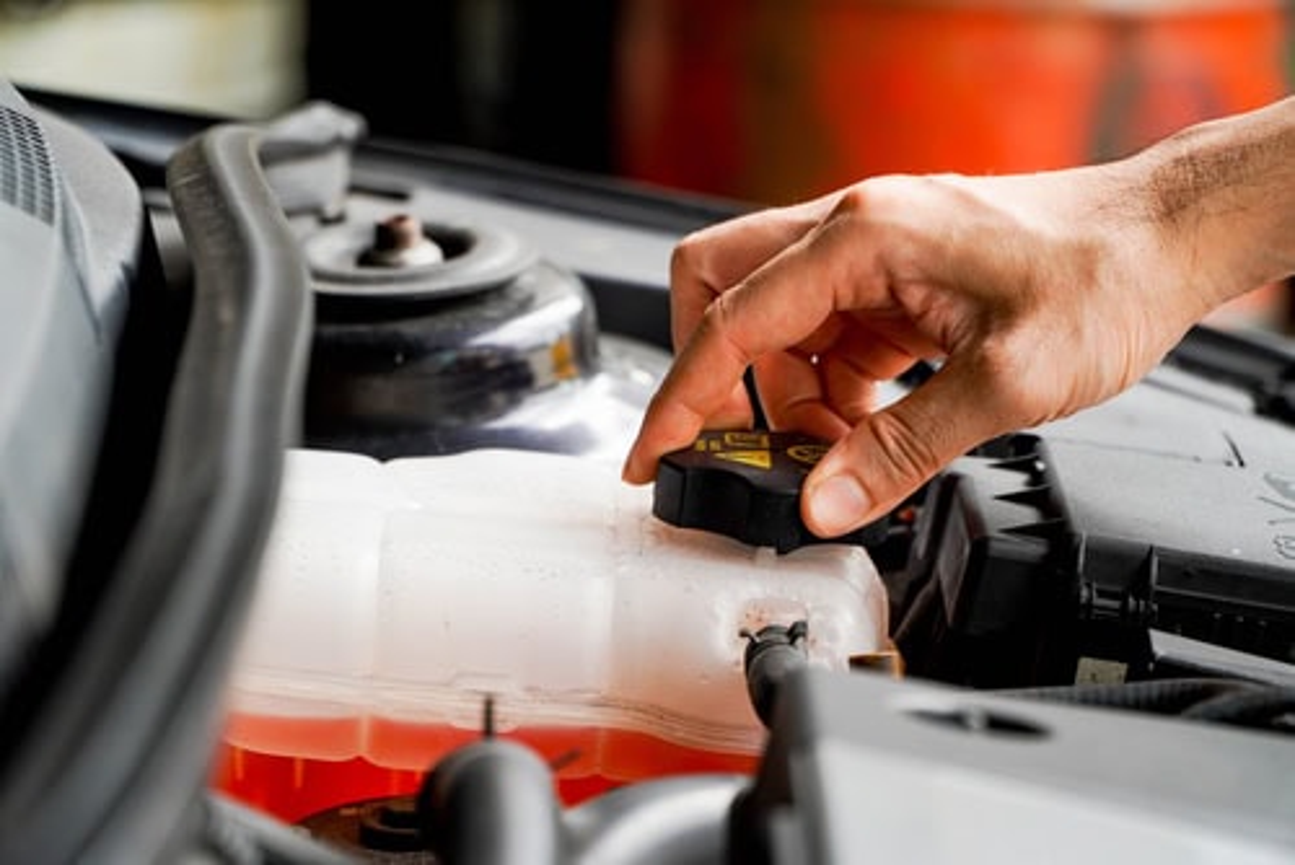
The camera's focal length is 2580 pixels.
Question: How long is it, the black reservoir cap?
Answer: The estimated length of the black reservoir cap is 6.3 cm.

